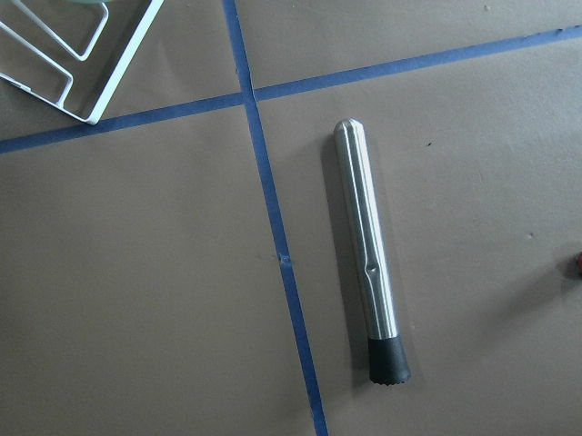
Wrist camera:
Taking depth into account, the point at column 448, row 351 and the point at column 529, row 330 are 7 cm apart.
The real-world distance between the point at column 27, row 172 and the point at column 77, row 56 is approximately 10 cm.
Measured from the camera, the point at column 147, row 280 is 34 cm away.
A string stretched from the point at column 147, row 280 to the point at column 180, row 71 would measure 17 cm.
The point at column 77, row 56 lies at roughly 33 cm from the camera.
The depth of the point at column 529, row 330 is 36 cm.
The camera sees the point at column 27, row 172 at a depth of 33 cm.
